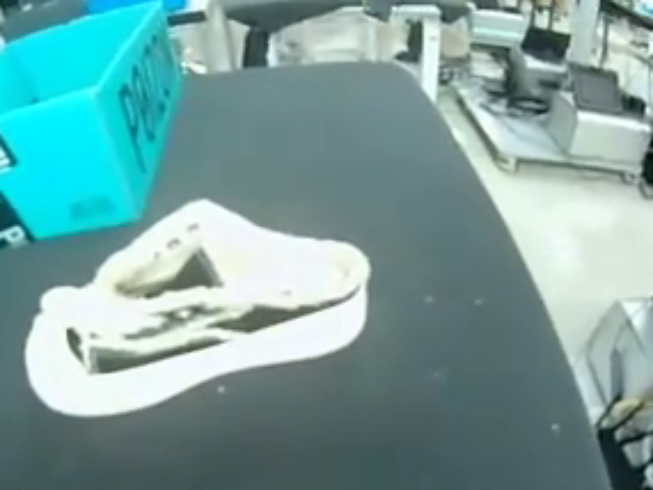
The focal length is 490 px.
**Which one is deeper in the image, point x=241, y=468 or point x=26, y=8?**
point x=26, y=8

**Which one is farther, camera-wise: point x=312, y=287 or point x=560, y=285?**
point x=560, y=285

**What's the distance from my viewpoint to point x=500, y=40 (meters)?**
2.86

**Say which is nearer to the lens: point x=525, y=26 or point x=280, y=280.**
point x=280, y=280

